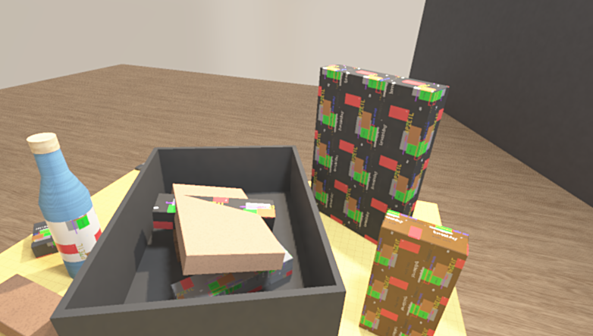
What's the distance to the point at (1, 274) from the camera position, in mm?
486

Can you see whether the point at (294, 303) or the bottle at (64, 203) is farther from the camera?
bottle at (64, 203)

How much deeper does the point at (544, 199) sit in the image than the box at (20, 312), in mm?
1858

